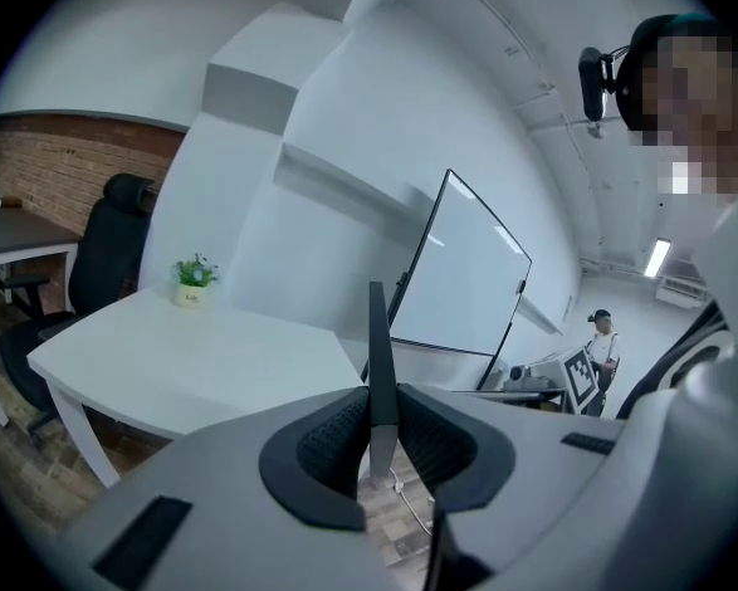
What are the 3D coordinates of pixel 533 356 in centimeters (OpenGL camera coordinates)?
(265.2, -100.2, -238.4)

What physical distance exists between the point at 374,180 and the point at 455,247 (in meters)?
0.527

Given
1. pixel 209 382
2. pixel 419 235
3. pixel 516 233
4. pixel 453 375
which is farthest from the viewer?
pixel 453 375

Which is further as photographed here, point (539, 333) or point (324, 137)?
point (539, 333)

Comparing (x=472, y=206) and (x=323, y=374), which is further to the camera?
(x=472, y=206)

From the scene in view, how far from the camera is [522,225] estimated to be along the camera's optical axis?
1.377m

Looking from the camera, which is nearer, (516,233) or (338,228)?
(338,228)

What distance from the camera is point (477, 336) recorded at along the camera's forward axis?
116.9cm

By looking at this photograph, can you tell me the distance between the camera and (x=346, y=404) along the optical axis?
0.085m

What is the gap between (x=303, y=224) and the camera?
0.890 meters

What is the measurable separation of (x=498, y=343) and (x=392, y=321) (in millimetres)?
1090

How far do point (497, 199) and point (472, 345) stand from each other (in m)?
1.115

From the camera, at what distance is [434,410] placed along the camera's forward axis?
73 mm

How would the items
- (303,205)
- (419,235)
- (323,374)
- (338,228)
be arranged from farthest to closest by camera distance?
(419,235)
(338,228)
(303,205)
(323,374)

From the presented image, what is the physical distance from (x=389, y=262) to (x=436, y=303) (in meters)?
0.376

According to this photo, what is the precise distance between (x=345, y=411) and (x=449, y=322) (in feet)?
3.443

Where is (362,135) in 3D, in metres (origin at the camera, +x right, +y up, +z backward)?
(-0.038, 0.764, -0.743)

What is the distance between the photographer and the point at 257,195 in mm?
650

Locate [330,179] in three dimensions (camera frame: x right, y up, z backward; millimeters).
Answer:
(-204, 597, -877)

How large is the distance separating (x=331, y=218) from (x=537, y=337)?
3260 mm

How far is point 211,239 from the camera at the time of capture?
0.600 metres

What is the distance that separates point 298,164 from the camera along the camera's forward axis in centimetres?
80.3

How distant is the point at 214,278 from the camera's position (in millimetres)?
590
